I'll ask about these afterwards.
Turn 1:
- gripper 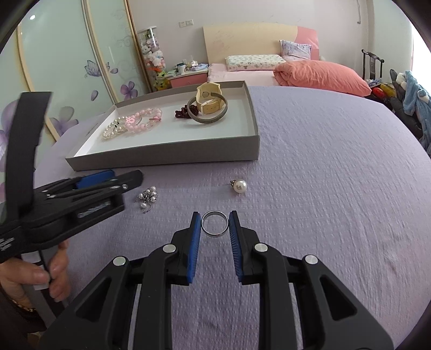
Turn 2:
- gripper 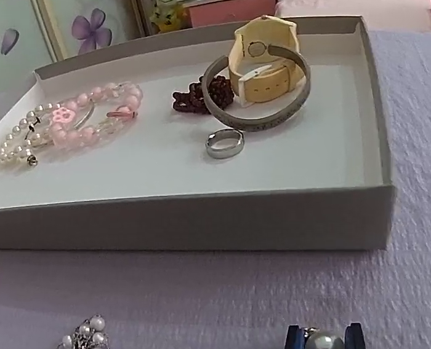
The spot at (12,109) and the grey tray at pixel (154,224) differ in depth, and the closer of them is the grey tray at pixel (154,224).
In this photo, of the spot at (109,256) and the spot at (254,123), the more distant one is the spot at (254,123).
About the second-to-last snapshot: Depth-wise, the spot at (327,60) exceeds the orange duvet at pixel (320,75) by 75.7 centimeters.
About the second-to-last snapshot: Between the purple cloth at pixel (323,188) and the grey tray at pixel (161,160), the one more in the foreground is the purple cloth.
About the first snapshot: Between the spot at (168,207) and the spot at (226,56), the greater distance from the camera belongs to the spot at (226,56).
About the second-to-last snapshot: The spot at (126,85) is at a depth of 146.2 centimeters.
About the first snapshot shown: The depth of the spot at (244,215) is 14.6 centimeters.
